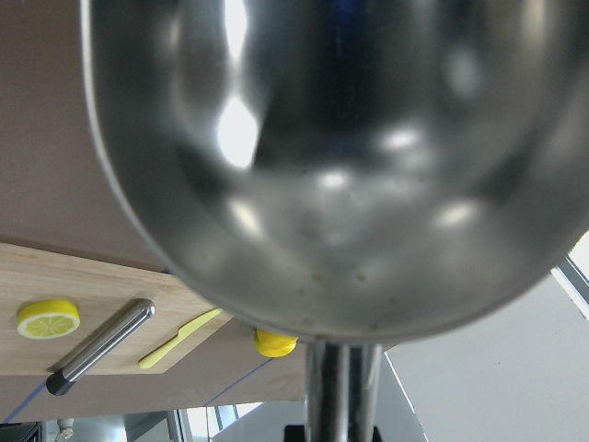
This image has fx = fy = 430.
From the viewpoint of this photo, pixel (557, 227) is 15 cm away.
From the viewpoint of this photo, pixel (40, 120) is 31 cm away.
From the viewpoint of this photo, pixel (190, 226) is 11 cm away.
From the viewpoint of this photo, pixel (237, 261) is 13 cm away.
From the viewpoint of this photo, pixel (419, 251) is 16 cm away.
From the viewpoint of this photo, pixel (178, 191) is 11 cm away.
